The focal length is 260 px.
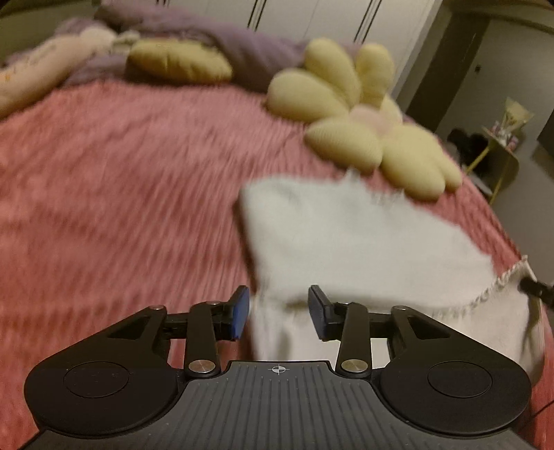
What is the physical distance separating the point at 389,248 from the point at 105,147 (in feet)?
1.357

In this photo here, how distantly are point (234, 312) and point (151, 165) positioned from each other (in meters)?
0.272

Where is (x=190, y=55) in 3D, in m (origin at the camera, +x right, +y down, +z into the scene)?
(-0.206, -0.410, 0.490)

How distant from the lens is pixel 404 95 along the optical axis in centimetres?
313.0

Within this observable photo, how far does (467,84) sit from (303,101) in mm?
2942

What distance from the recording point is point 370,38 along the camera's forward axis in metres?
1.479

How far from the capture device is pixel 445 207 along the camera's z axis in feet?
1.489

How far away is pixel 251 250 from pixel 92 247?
0.158 metres

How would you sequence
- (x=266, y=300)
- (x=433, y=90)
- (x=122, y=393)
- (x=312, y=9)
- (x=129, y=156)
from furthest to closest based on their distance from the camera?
(x=433, y=90), (x=312, y=9), (x=129, y=156), (x=266, y=300), (x=122, y=393)

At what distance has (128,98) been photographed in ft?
1.412

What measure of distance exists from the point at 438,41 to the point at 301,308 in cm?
420.2

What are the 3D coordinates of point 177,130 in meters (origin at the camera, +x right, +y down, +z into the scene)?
(-0.161, -0.159, 0.376)

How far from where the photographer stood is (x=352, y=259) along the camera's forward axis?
27.3 centimetres

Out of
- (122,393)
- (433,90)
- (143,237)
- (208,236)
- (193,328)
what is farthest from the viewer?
(433,90)

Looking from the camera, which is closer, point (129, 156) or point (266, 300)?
point (266, 300)

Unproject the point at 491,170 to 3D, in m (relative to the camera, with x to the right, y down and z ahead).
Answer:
(1.888, -0.520, 1.668)

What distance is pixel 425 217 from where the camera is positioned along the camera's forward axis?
0.390 metres

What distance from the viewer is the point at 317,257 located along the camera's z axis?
261 millimetres

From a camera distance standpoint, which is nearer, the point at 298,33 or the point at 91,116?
the point at 91,116

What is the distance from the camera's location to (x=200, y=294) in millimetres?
211

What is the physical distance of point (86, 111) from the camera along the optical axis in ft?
1.167

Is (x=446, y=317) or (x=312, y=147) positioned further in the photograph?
(x=312, y=147)

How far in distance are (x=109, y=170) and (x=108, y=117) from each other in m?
0.177
